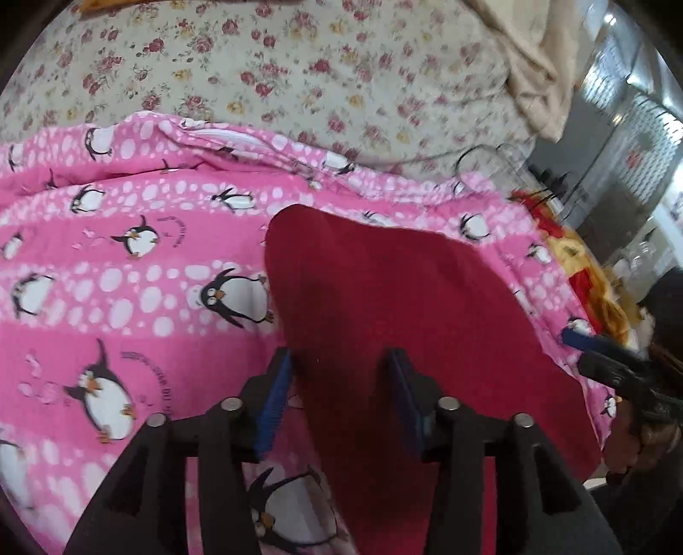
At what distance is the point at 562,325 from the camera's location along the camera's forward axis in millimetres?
276

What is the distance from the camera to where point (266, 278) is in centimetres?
18.8

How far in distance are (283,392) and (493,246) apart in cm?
38.8

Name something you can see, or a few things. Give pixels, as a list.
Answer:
- beige cloth [534,64]
- red-and-yellow fabric [572,256]

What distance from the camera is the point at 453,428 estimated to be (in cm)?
6.2

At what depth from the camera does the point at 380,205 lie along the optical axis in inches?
14.67

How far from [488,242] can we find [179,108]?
1.560 feet

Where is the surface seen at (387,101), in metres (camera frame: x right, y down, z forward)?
(0.075, -0.300, 0.345)

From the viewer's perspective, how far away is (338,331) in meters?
0.117

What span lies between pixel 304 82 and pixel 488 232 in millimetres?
360

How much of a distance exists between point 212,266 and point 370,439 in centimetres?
15.5

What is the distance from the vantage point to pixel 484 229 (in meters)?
0.368

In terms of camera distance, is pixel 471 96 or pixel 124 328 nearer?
pixel 124 328

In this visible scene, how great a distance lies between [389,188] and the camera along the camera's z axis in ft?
1.248

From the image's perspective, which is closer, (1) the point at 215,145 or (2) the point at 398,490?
(2) the point at 398,490

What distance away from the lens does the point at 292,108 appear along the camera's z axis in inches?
11.18

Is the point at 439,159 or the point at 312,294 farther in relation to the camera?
the point at 439,159

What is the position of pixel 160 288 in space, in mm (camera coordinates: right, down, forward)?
(-123, 1, 147)
